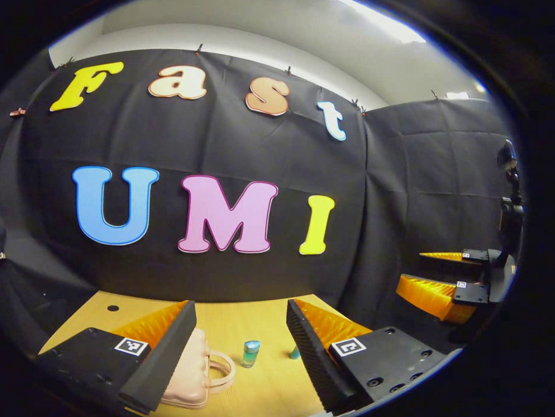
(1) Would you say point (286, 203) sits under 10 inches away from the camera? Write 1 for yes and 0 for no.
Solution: 0
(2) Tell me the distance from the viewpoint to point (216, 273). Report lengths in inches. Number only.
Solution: 27.1
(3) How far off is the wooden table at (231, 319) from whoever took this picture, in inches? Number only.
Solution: 25.1
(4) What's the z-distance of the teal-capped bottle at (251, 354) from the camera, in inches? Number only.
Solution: 13.6
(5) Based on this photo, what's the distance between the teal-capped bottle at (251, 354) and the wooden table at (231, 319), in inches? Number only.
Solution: 13.0
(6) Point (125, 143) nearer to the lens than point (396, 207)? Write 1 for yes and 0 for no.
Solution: 1
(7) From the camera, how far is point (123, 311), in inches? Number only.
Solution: 18.3
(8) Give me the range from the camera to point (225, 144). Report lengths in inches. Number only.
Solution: 25.4
